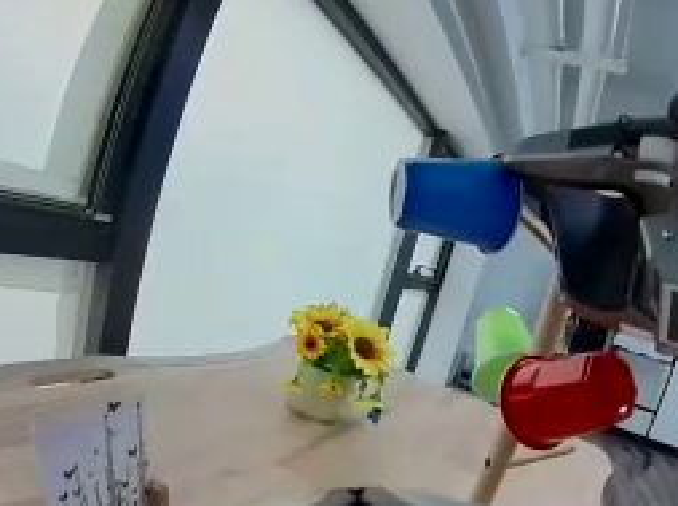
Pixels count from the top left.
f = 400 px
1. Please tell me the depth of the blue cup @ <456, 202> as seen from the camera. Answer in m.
It's about 0.262 meters away.
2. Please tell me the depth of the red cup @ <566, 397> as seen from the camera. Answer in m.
It's about 0.243 meters away.
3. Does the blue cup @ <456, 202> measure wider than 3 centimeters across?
Yep
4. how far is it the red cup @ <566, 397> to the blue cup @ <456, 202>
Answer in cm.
That's roughly 14.9 centimeters.
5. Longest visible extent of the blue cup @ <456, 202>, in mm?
Looks like 89 millimeters.
